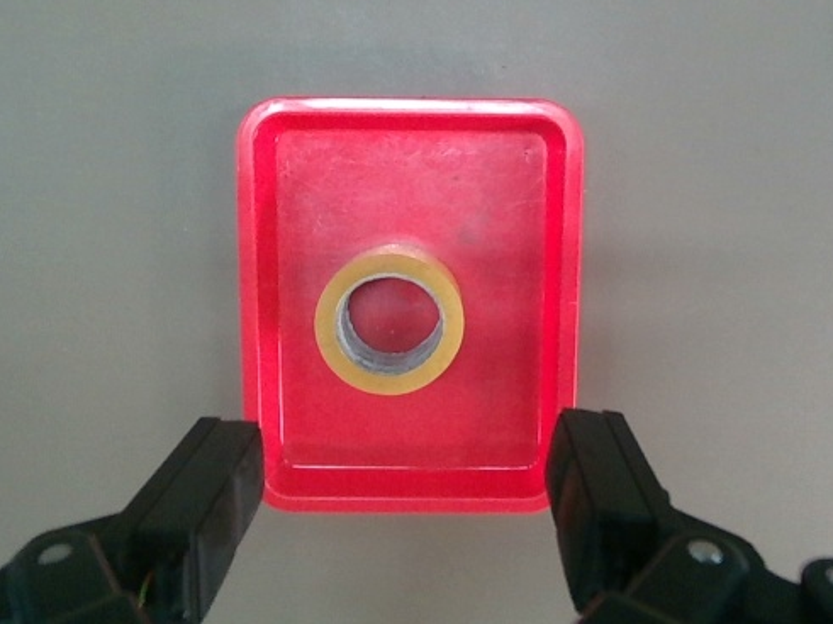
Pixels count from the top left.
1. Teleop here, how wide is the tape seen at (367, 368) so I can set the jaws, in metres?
0.115 metres
